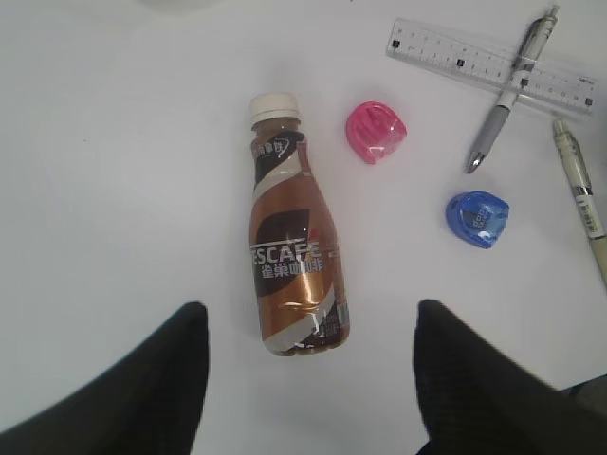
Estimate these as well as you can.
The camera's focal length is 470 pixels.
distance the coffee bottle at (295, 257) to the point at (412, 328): 122 mm
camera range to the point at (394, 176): 347 mm
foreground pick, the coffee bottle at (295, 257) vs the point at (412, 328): The coffee bottle at (295, 257)
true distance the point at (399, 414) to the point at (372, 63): 258 mm
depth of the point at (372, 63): 349 mm
